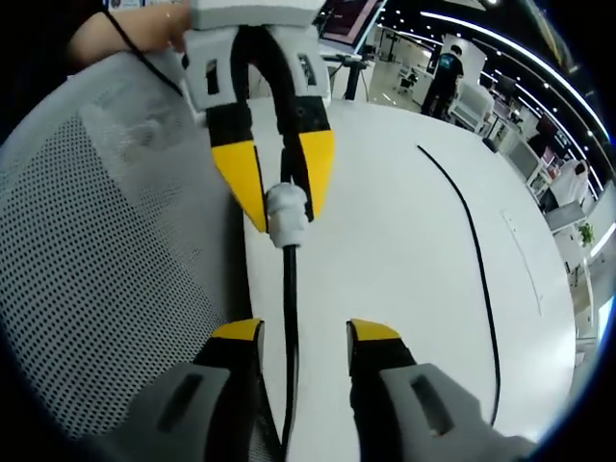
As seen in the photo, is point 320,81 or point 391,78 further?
point 391,78

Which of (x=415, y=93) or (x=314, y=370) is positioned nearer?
(x=314, y=370)

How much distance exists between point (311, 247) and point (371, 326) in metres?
0.135

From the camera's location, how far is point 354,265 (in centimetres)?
21.9

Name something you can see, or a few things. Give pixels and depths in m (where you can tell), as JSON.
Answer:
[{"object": "gland", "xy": [287, 217], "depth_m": 0.105}, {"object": "black cable", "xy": [290, 319]}]

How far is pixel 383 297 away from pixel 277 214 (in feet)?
0.517

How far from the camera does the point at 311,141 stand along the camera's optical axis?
10.7cm

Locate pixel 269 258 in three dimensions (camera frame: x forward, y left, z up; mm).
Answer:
(212, 42, -27)

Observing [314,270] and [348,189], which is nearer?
[314,270]

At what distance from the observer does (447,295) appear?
0.207 m

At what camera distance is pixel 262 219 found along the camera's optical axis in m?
0.110

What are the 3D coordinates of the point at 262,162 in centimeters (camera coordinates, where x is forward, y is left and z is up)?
(29.6, 7.1, 10.9)

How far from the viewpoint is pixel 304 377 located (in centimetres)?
14.9

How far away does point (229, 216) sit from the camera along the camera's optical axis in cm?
24.8

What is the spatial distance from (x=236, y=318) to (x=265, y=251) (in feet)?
0.256

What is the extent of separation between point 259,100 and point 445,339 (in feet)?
2.013

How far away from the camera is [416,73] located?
2782 mm

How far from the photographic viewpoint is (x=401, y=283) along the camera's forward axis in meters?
0.212
